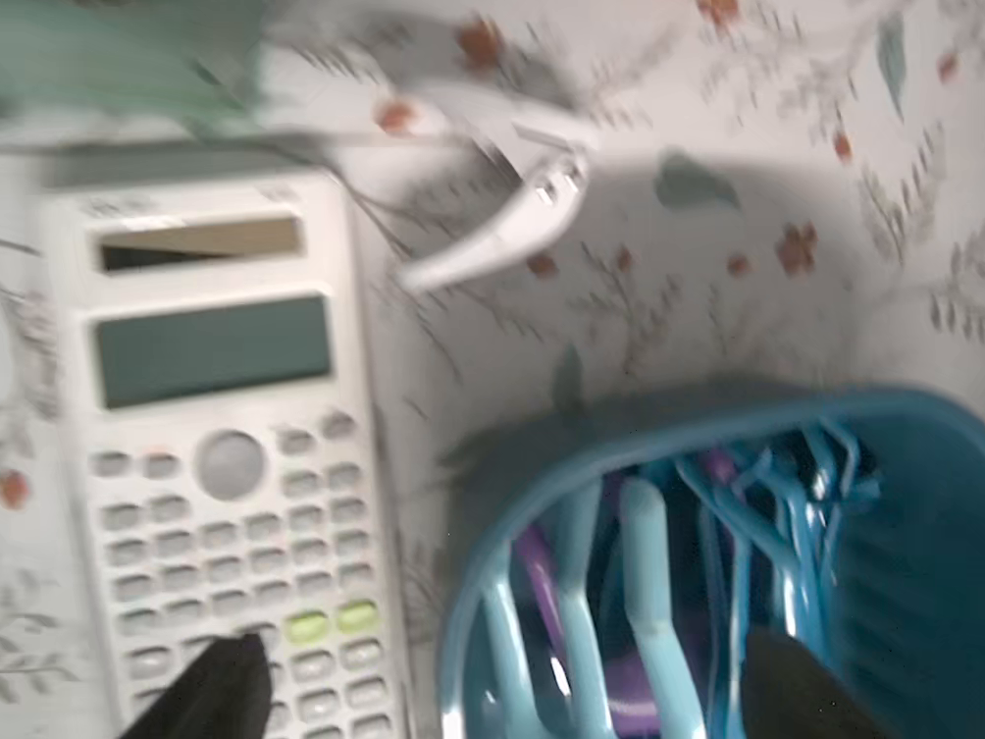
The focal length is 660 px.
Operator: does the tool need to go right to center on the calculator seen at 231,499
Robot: no
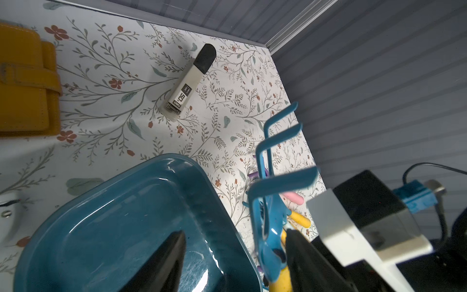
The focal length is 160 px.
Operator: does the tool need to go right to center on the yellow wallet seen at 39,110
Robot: no
